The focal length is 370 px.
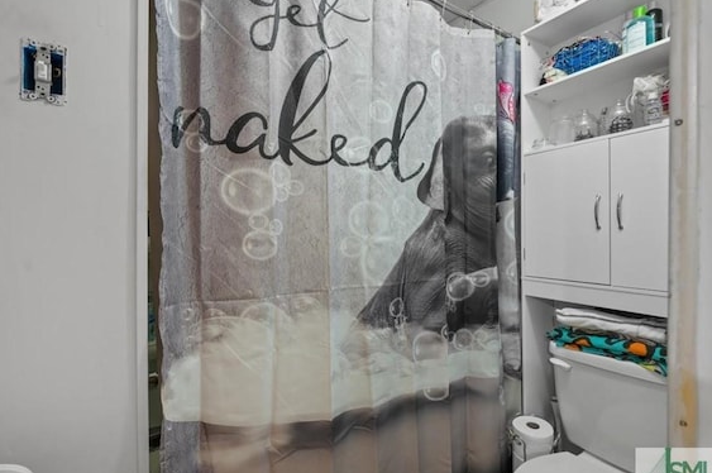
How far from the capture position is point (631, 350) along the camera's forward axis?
3.96ft

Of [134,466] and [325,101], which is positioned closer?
[134,466]

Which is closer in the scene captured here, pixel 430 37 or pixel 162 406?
pixel 162 406

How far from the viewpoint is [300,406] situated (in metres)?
1.09

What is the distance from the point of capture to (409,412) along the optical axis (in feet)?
4.34

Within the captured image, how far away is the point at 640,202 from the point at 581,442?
89cm

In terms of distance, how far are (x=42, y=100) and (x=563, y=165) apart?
1.56 metres

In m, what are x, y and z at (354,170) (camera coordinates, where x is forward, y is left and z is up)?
(1.18, 0.00, 0.21)

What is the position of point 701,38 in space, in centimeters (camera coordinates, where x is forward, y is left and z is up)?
(24, -23, 13)

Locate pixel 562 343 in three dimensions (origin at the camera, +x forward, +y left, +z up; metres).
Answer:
(1.40, -0.79, -0.41)

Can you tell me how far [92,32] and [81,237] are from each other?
47cm

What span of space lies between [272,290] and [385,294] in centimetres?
40

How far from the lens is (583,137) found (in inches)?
55.0

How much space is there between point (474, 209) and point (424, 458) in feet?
3.18

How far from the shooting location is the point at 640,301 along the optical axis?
1.17 meters

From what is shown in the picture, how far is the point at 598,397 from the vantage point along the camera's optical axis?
130 centimetres

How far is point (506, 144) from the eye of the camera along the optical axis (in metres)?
1.53

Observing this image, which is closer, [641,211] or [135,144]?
[135,144]

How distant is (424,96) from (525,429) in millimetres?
1311

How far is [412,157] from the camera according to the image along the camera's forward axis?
4.28 feet

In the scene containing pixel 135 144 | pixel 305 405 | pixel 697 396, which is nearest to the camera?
pixel 697 396

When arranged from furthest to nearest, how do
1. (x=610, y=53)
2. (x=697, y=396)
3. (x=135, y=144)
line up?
(x=610, y=53) > (x=135, y=144) > (x=697, y=396)

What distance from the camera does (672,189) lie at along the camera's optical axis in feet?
0.88
